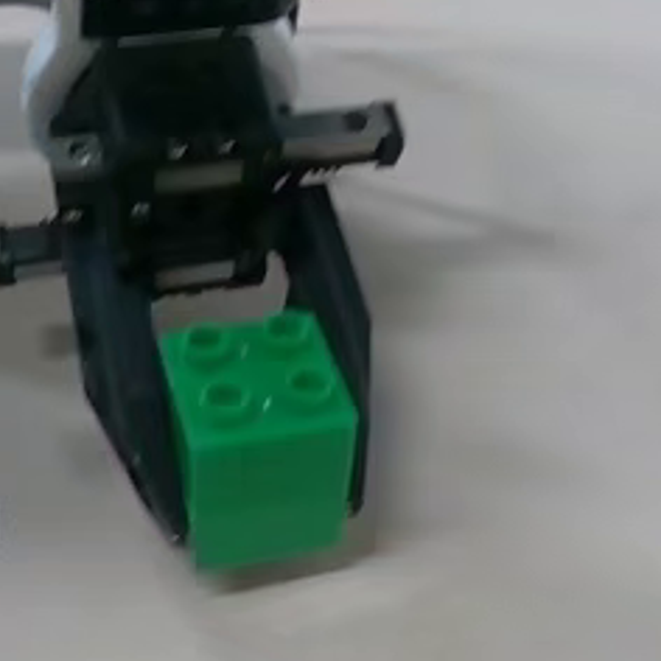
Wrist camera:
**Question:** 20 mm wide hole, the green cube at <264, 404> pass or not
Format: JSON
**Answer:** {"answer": false}

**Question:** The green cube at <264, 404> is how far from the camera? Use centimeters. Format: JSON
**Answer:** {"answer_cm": 19.6}

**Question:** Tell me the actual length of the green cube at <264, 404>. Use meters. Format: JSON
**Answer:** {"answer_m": 0.046}

